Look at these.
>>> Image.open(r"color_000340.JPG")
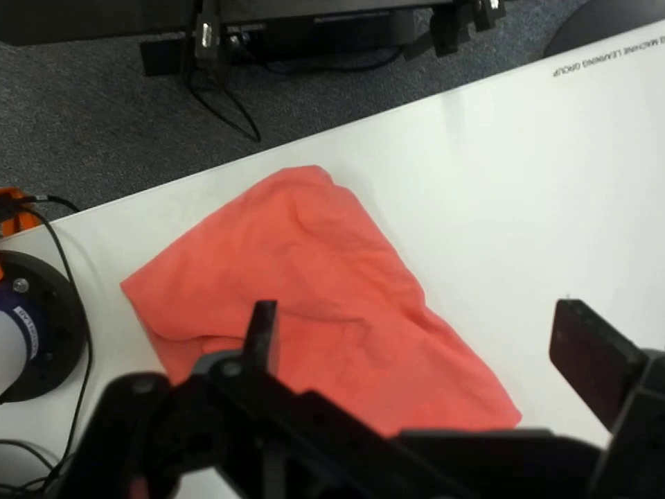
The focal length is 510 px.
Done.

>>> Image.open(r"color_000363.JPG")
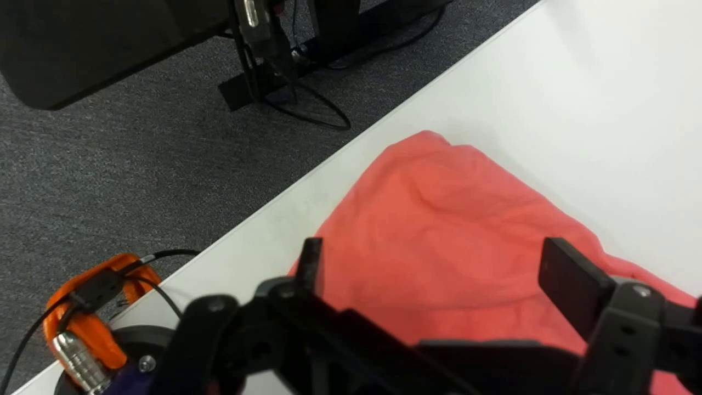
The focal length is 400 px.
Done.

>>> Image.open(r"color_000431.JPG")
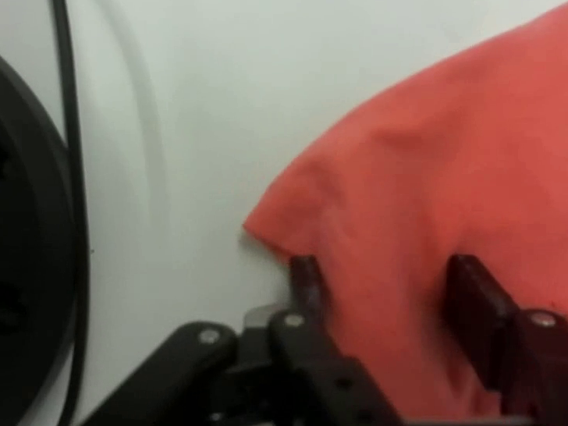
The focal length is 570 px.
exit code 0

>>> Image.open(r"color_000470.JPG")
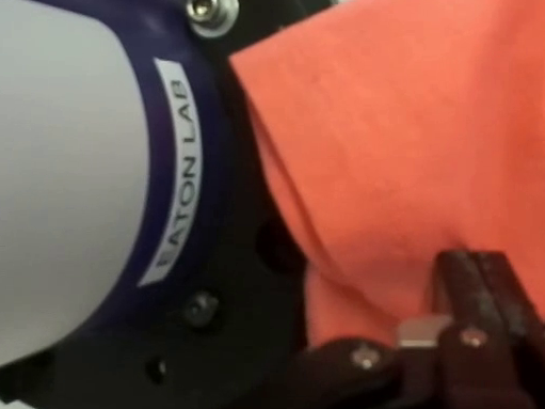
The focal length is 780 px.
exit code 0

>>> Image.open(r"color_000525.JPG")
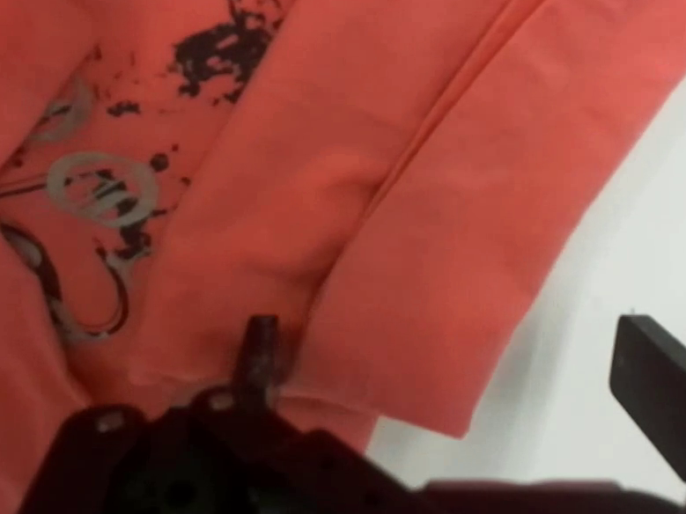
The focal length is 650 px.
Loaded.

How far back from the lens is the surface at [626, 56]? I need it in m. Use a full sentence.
From the lens, the surface at [626, 56] is about 0.154 metres away.

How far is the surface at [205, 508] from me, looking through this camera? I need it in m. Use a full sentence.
In this image, the depth of the surface at [205, 508] is roughly 0.116 metres.

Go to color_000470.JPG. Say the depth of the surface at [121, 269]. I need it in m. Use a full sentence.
Measured from the camera, the surface at [121, 269] is 0.166 metres away.

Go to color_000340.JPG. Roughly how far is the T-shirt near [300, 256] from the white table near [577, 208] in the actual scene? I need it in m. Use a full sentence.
The straight-line distance between the T-shirt near [300, 256] and the white table near [577, 208] is 0.306 metres.

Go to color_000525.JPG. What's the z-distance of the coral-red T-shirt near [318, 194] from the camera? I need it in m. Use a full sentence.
The distance from the camera to the coral-red T-shirt near [318, 194] is 0.160 metres.

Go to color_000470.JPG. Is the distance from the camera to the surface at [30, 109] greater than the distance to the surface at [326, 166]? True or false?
False.

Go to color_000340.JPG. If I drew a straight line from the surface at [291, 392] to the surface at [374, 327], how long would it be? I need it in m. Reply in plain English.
Straight-line distance, the surface at [291, 392] to the surface at [374, 327]: 0.445 metres.

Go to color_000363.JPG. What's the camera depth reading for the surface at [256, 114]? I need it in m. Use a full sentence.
The depth of the surface at [256, 114] is 1.063 metres.

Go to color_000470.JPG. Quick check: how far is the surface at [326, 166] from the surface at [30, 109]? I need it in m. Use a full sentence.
The real-world distance between the surface at [326, 166] and the surface at [30, 109] is approximately 0.069 metres.

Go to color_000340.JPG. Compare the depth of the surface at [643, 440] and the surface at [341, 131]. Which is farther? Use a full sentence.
Of the surface at [643, 440] and the surface at [341, 131], the one with the larger depth is the surface at [341, 131].

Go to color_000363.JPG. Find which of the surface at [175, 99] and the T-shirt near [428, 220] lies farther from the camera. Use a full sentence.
Of the two, the surface at [175, 99] and the T-shirt near [428, 220], the farther is the surface at [175, 99].

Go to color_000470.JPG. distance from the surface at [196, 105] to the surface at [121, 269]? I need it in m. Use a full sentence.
In the real scene, the surface at [196, 105] and the surface at [121, 269] are separated by 0.042 metres, point to point.

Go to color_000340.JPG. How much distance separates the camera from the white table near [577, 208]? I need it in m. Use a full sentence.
The depth at the white table near [577, 208] is 0.560 metres.

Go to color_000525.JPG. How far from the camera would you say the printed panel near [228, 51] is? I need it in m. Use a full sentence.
Relative to the camera, the printed panel near [228, 51] sits at a depth of 0.145 metres.

